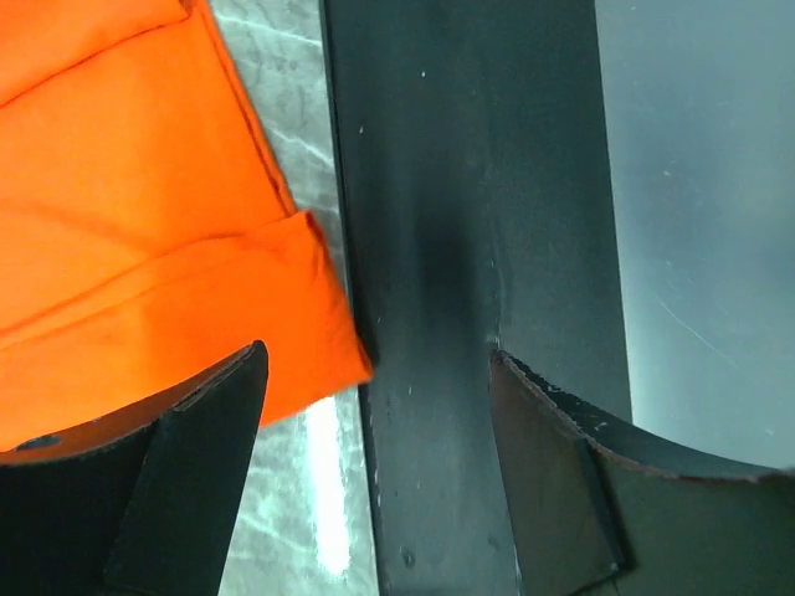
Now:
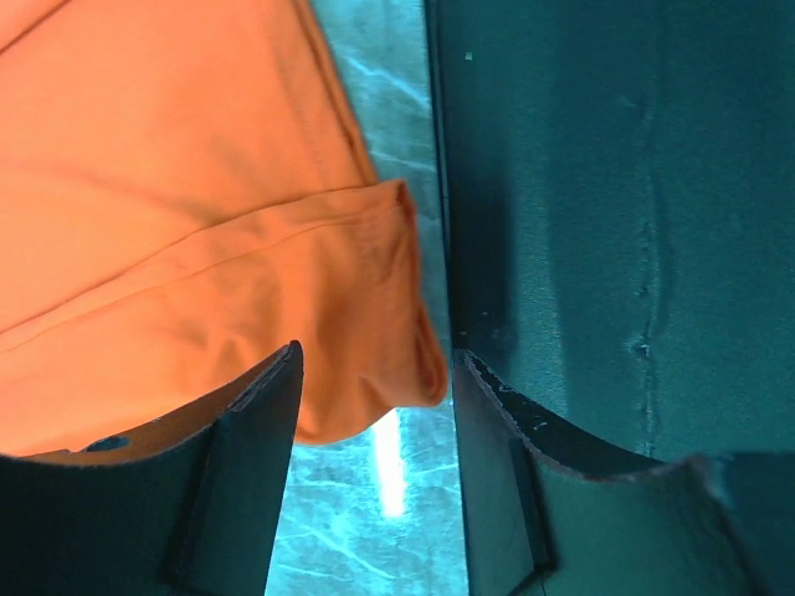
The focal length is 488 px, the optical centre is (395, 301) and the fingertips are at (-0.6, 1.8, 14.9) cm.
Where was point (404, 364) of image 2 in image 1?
[330, 359]
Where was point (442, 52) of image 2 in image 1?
[341, 126]
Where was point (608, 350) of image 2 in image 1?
[472, 344]
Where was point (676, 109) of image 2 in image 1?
[504, 170]
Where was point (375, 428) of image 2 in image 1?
[297, 418]
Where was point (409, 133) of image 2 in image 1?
[318, 184]
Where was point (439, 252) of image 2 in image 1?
[343, 274]
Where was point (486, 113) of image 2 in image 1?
[374, 171]
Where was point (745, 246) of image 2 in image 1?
[560, 265]
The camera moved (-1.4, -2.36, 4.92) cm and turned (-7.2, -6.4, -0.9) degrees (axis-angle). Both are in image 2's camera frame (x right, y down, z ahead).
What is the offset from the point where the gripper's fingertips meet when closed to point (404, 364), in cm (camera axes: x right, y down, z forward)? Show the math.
In image 1: (330, 359)
Lens distortion: small
Corrected for the turn = (330, 359) rotated by (7.2, 6.4, 0.9) degrees = (385, 297)
Disparity in y = 297 - 364 = -67 px
Pixels from centre = 297 - 301 = -4 px
Depth = (focal length · move down - pixels from centre · move ahead) / disparity = (488 · (-2.36) - (-4) · 4.92) / (-67) = (-1151.68 - (-19.68)) / (-67) = -1132 / (-67) = 16.9 cm
Right of the camera = (x - centre x) · depth / focal length = (404 - 395) · 16.9 / 488 = 0.3 cm
Down from the camera = (y - centre y) · depth / focal length = (364 - 301) · 16.9 / 488 = 2.2 cm
Offset = (right, down, depth) - fingertips = (0.3, 2.2, 16.9) - (-0.6, 1.8, 14.9) = (0.9, 0.4, 2.0) cm
Would the fingertips close on that exact spot? maybe
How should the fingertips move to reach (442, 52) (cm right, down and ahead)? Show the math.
In image 1: (341, 126)
Lens distortion: small
Corrected for the turn = (341, 126) rotated by (7.2, 6.4, 0.9) degrees = (398, 54)
Disparity in x = 398 - 442 = -44 px
Pixels from centre = 398 - 395 = 3 px
Depth = (focal length · move right - pixels from centre · move ahead) / disparity = (488 · (-1.4) - 3 · 4.92) / (-44) = (-683.2 - 14.76) / (-44) = -697.96 / (-44) = 15.9 cm
Right of the camera = (x - centre x) · depth / focal length = (442 - 395) · 15.9 / 488 = 1.5 cm
Down from the camera = (y - centre y) · depth / focal length = (52 - 301) · 15.9 / 488 = -8.1 cm
Offset = (right, down, depth) - fingertips = (1.5, -8.1, 15.9) - (-0.6, 1.8, 14.9) = (2.1, -9.9, 1.0) cm
Would the fingertips close on that exact spot? no
